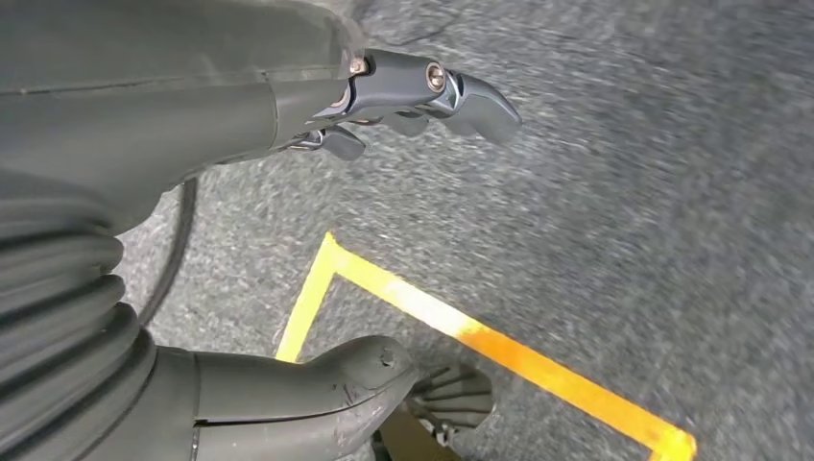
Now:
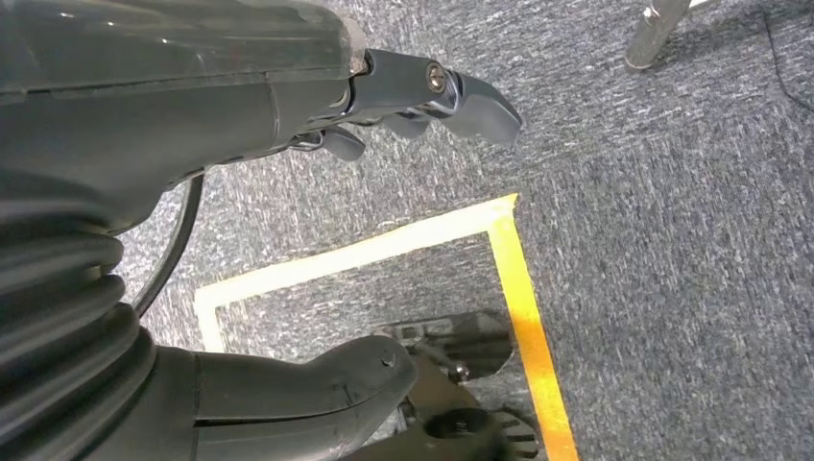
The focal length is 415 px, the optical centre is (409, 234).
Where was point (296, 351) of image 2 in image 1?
hidden
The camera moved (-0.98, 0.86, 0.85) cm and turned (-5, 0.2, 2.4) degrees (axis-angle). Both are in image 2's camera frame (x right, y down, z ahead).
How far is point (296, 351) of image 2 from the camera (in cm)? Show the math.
Match in image 1: hidden, so can't triangulate
Depth: about 44.7 cm
